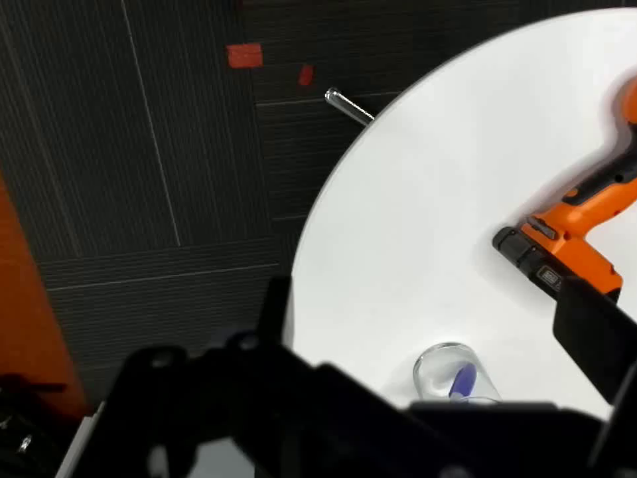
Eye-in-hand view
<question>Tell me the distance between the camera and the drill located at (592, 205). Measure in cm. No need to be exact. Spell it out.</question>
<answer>Forty-two centimetres</answer>
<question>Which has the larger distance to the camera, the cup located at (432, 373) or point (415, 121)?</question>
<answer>The cup located at (432, 373)</answer>
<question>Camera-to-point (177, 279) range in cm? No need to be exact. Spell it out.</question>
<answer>One hundred twenty-four centimetres</answer>
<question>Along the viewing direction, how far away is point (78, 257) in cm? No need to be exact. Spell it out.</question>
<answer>One hundred nineteen centimetres</answer>
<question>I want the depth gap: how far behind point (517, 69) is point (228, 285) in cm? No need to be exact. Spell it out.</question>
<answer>Eighty-four centimetres</answer>
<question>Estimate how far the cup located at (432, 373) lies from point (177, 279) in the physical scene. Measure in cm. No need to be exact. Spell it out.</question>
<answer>Eighty-six centimetres</answer>
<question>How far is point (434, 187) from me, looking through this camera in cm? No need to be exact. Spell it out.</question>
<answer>Forty-six centimetres</answer>
